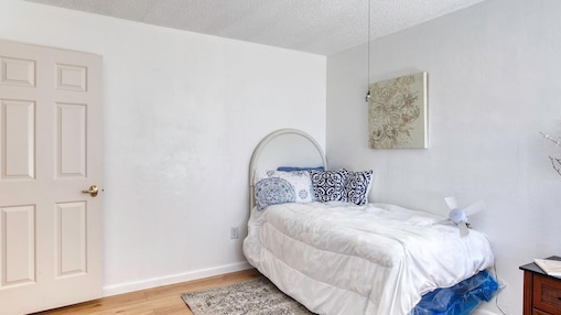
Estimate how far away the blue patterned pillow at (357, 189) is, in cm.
333.8
